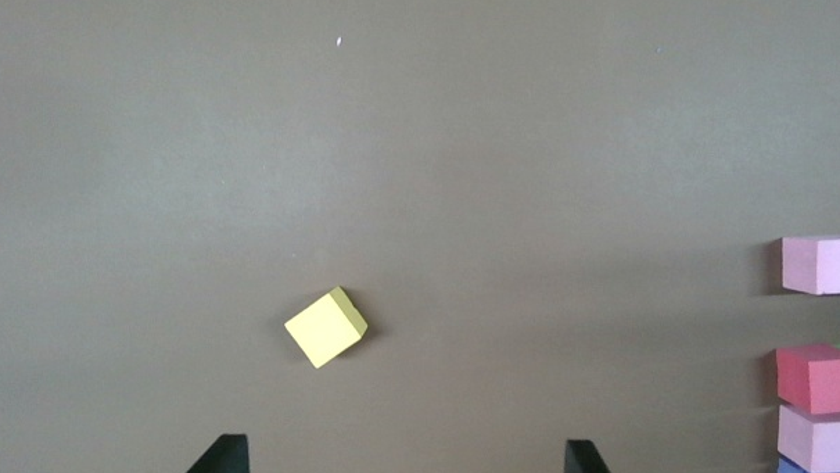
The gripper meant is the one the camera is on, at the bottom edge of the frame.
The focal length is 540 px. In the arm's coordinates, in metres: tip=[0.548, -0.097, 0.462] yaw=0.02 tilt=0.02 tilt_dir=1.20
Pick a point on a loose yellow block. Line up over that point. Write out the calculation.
Loose yellow block: pixel (326, 326)
Where the gripper would land: (429, 292)
Gap right in the image ≈ -0.108 m
Gap up in the image ≈ -0.027 m
Image right, in the arm's axes = (cos(yaw), sin(yaw)) = (cos(0.02), sin(0.02)) = (1.000, 0.020)
Image up, in the arm's axes = (-sin(yaw), cos(yaw)) = (-0.020, 1.000)
Move = gap right · image right + gap up · image up = -0.108 · (1.000, 0.020) + (-0.027) · (-0.020, 1.000) = (-0.107, -0.029) m
New position = tip + move = (0.548, -0.097) + (-0.107, -0.029) = (0.441, -0.126) m
Distance to move = √((-0.107)² + (-0.029)²) = 0.111 m
Lined up before the move (within 0.02 m)? 0.111 ≥ 0.02, so no
